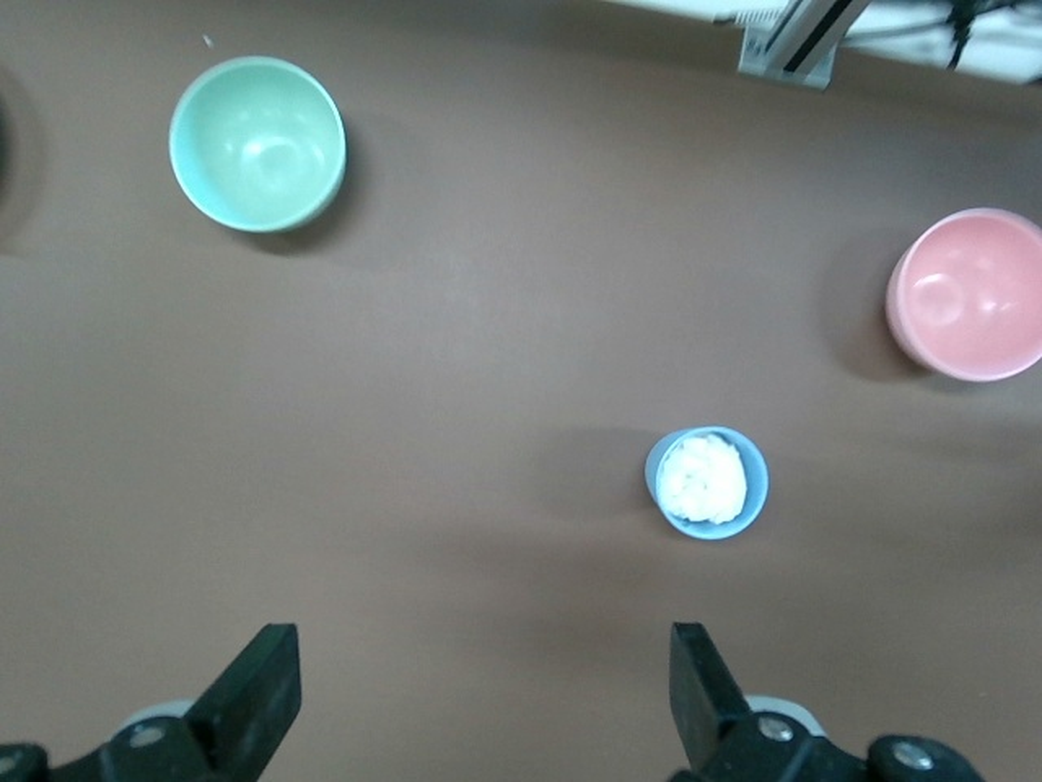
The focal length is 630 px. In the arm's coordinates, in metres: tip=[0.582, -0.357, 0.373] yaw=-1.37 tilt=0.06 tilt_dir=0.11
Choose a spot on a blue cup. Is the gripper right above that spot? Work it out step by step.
Blue cup: at (754, 463)
Spot straight below the gripper: (513, 459)
Offset right in the picture ≈ 0.190 m
Offset up in the picture ≈ -0.002 m
Picture right, in the arm's axes = (cos(yaw), sin(yaw)) = (cos(-1.37), sin(-1.37)) = (0.199, -0.980)
Picture up, in the arm's axes = (-sin(yaw), cos(yaw)) = (0.980, 0.199)
Move = offset right × picture right + offset up × picture up = 0.190 × (0.199, -0.980) + (-0.002) × (0.980, 0.199) = (0.036, -0.187) m
Target = tip + move = (0.582, -0.357) + (0.036, -0.187) = (0.618, -0.544) m
Distance to move = √(0.036² + (-0.187)²) = 0.190 m
Lined up (within 0.02 m)? 0.190 ≥ 0.02, so no
